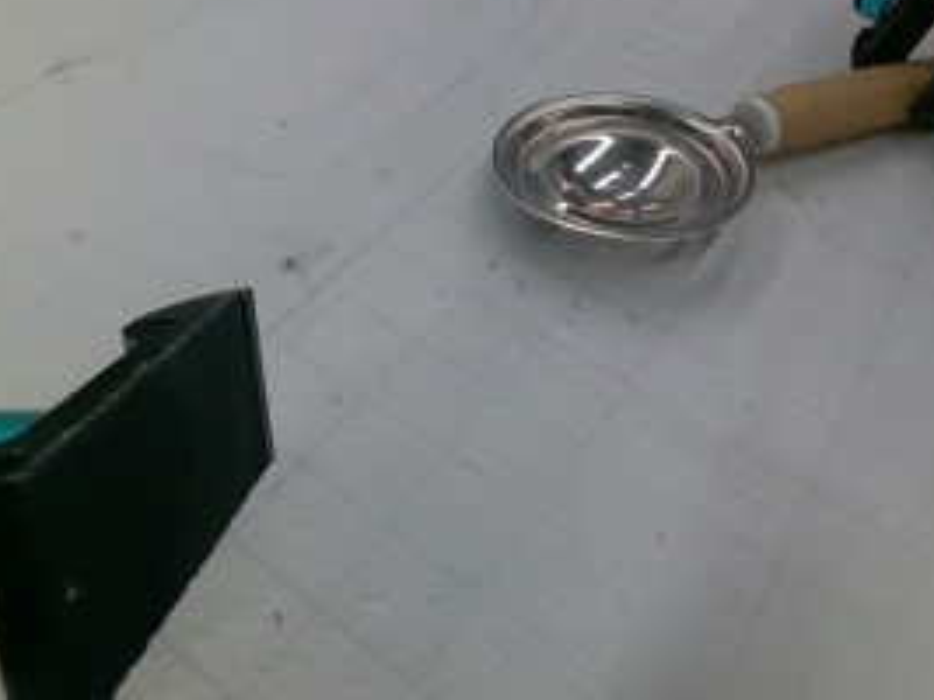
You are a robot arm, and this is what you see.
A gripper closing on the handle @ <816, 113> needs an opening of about 0.02 meters.
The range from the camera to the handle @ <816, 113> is 0.24 meters.
